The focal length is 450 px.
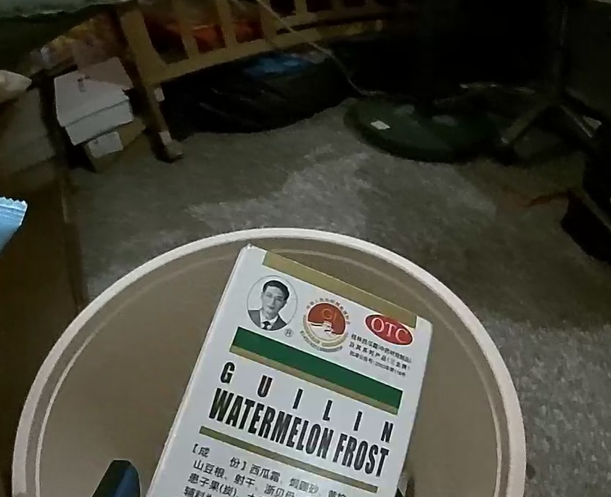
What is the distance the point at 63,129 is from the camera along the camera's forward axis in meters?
0.990

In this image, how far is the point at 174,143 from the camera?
3.414 feet

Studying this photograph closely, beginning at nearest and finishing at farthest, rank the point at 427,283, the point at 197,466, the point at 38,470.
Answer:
the point at 197,466 < the point at 38,470 < the point at 427,283

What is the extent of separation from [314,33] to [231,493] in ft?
3.584

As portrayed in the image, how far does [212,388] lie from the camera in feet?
0.280

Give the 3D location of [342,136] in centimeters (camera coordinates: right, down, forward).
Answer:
(9.4, -27.1, 106.0)

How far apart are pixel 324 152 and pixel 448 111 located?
13.33 inches

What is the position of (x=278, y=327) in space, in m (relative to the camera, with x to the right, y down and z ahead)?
(-0.006, 0.017, 0.095)

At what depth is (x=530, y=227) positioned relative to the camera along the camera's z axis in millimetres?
817

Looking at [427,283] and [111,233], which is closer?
[427,283]

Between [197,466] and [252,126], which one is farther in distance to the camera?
[252,126]

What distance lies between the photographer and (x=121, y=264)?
0.817m

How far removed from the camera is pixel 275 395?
0.088 metres

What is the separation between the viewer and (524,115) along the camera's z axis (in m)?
0.942

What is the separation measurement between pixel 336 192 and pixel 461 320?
69.2cm

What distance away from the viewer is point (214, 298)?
0.973 ft

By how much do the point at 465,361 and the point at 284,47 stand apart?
3.124 feet

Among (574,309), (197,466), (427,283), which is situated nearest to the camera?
(197,466)

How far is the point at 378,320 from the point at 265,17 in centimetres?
100.5

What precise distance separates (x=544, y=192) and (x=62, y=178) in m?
1.066

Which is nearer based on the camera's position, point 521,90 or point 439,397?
point 439,397

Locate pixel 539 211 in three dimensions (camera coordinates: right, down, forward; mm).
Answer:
(487, -102, 849)

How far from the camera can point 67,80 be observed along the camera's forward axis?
1.105 meters
